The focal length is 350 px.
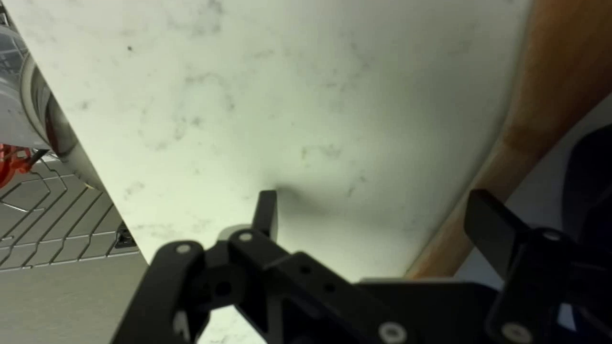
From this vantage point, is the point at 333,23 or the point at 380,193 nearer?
the point at 333,23

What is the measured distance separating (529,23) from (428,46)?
0.038m

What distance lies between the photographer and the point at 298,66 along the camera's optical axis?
0.138 m

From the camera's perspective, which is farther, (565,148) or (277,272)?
(565,148)

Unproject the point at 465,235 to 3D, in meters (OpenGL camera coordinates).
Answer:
(0.079, -0.032, -0.177)

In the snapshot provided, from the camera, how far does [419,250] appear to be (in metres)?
0.194

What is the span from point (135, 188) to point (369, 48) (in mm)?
123

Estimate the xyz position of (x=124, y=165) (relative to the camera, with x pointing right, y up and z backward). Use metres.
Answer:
(-0.083, 0.004, -0.159)

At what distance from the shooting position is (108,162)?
15.8 cm

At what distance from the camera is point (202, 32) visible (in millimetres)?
130

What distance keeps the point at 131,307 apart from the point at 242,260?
0.032 metres

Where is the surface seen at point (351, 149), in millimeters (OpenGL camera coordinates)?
(19, 10, -159)

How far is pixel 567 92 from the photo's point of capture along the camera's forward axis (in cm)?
14.2

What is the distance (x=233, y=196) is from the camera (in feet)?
0.559

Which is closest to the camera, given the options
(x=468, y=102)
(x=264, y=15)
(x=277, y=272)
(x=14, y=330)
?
(x=277, y=272)

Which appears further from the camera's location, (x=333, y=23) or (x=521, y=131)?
(x=521, y=131)

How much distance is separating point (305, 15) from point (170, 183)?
97 millimetres

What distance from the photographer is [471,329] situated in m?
0.081

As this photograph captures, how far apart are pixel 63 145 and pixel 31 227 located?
238 mm

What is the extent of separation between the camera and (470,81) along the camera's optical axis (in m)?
0.143

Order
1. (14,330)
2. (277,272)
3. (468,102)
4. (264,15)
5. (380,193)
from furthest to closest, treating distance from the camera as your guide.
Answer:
(14,330), (380,193), (468,102), (264,15), (277,272)

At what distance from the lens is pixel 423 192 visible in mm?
173

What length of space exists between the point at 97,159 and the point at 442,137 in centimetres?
15.5
